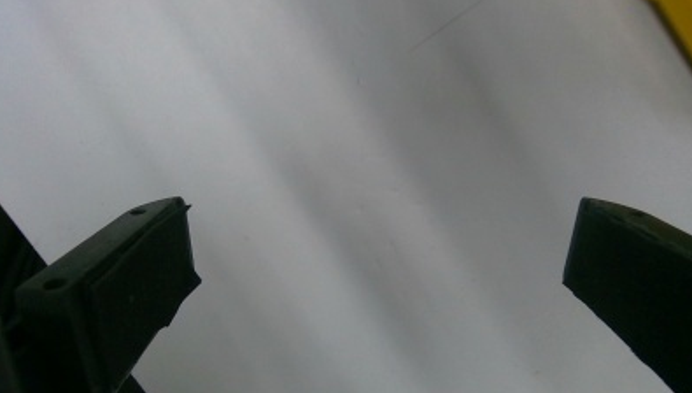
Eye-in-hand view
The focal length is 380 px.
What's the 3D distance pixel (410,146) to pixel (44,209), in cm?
around 18.5 centimetres
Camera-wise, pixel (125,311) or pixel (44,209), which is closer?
pixel (125,311)
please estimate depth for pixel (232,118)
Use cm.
around 18.9 centimetres
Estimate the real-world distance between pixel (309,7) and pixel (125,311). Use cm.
around 16.5 centimetres
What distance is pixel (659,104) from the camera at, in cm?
around 19.1 centimetres
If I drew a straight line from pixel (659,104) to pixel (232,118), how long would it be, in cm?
around 21.4 centimetres
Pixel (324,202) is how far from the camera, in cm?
around 19.2 centimetres
